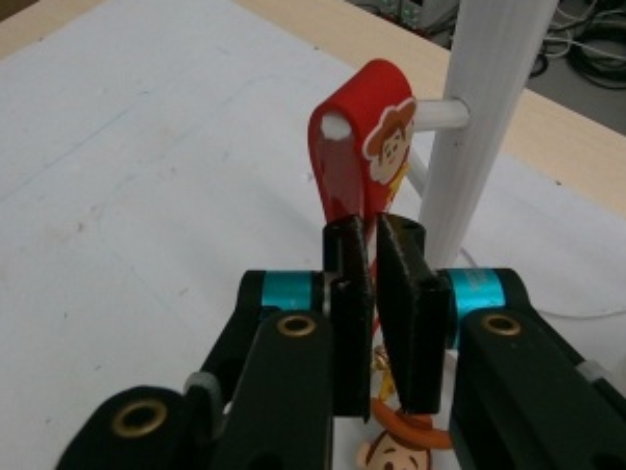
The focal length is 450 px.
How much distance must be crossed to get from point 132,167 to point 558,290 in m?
0.265

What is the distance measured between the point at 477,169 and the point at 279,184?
161mm

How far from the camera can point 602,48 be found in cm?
123.6

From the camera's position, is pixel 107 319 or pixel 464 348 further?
pixel 107 319

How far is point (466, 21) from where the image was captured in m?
0.102

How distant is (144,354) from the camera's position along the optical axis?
0.233 meters

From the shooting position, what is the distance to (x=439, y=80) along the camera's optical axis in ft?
1.082

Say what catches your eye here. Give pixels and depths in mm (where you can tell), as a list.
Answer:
- small cowboy-head charm (398,458): 177 mm
- red strap (360,161)

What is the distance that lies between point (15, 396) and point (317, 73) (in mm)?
270

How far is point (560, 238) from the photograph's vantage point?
24.5 centimetres

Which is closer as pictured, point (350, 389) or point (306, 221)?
point (350, 389)

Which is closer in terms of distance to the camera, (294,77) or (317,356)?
(317,356)

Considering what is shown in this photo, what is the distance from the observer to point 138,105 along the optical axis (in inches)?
12.98

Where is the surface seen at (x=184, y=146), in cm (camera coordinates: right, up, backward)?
(-8.6, 5.9, -30.4)

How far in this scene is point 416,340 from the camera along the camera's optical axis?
0.082 metres

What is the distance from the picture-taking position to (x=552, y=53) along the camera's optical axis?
1.246 m

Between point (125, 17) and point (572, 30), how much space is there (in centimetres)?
129.9

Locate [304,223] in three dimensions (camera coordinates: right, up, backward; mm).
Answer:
(-5, 7, -264)
